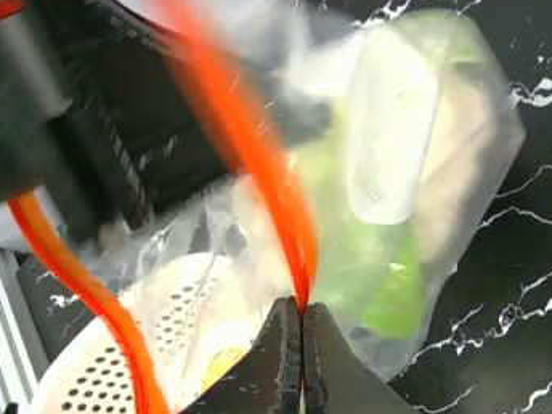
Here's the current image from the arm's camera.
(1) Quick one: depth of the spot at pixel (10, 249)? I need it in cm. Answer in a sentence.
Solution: The spot at pixel (10, 249) sits about 69.8 cm away.
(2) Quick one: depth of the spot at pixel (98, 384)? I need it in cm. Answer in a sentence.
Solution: The spot at pixel (98, 384) sits about 47.3 cm away.
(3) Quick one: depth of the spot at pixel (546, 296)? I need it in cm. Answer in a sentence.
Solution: The spot at pixel (546, 296) sits about 35.6 cm away.
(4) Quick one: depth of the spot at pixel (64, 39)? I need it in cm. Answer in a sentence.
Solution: The spot at pixel (64, 39) sits about 18.1 cm away.
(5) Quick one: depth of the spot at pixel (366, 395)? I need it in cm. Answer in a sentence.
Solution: The spot at pixel (366, 395) sits about 8.8 cm away.
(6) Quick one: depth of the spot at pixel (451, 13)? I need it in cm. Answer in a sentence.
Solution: The spot at pixel (451, 13) sits about 43.6 cm away.
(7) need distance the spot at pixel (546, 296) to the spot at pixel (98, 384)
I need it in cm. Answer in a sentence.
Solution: I'd say 32.3 cm.
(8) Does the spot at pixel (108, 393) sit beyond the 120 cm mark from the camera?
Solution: no
